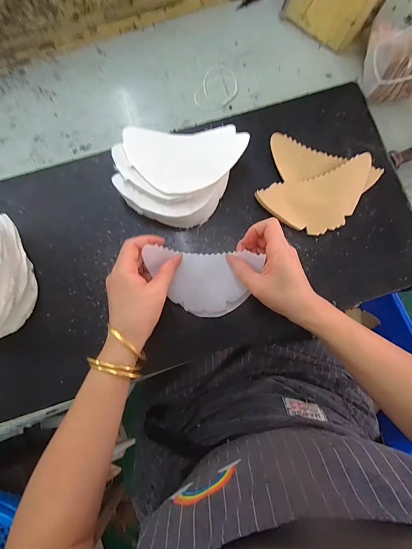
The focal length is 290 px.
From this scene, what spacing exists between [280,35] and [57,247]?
0.473m

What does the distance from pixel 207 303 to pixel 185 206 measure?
0.121m

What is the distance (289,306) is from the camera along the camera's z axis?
12.23 inches

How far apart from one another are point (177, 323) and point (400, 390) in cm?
29.3

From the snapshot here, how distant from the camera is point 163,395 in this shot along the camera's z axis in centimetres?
43.5

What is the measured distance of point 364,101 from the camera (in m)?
0.414

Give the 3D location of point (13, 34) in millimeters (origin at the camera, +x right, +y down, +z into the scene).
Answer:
(-279, -348, 421)

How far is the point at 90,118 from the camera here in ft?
1.419

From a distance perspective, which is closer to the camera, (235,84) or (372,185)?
(372,185)

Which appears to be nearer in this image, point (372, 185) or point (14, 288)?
point (14, 288)

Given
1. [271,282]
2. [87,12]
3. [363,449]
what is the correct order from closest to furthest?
[363,449], [271,282], [87,12]

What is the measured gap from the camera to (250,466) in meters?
0.241

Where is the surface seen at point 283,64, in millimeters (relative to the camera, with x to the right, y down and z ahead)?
(121, -330, 456)

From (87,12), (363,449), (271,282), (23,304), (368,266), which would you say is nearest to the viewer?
(363,449)

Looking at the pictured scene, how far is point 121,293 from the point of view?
0.298 meters

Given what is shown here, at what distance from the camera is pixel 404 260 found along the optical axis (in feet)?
1.247

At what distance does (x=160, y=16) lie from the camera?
46.6cm

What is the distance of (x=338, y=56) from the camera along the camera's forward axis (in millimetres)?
461

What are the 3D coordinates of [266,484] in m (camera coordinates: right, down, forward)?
(0.044, 0.153, 0.211)

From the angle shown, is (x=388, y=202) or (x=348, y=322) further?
(x=388, y=202)

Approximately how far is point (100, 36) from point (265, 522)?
634mm

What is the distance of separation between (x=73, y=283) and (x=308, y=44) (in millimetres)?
507

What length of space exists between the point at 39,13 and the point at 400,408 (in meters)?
0.673
